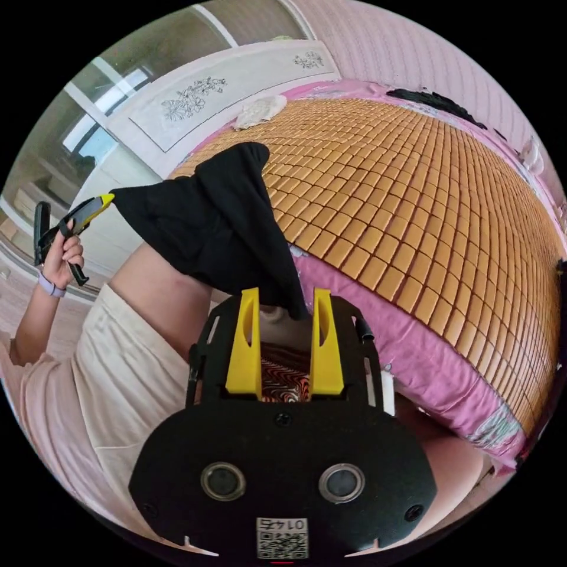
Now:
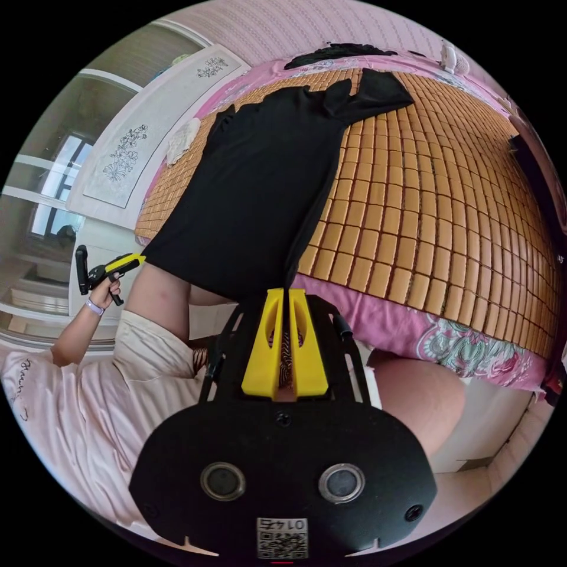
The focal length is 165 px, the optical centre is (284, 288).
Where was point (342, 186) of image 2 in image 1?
[483, 257]
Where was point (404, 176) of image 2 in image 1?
[516, 273]
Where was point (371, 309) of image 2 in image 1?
[481, 390]
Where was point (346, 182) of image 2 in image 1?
[486, 254]
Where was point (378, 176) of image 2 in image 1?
[504, 263]
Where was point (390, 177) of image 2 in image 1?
[510, 268]
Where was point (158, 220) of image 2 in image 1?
hidden
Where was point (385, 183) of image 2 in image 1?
[507, 272]
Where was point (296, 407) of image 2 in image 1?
on the gripper
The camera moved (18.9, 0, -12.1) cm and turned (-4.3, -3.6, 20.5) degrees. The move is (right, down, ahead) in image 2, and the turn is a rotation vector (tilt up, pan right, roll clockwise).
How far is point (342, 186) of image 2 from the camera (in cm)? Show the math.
Match in image 1: (483, 257)
Lens distortion: too large to triangulate
Depth ≈ 23.2 cm
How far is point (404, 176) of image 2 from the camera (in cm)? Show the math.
Match in image 1: (516, 273)
Lens distortion: too large to triangulate
Depth ≈ 18.5 cm
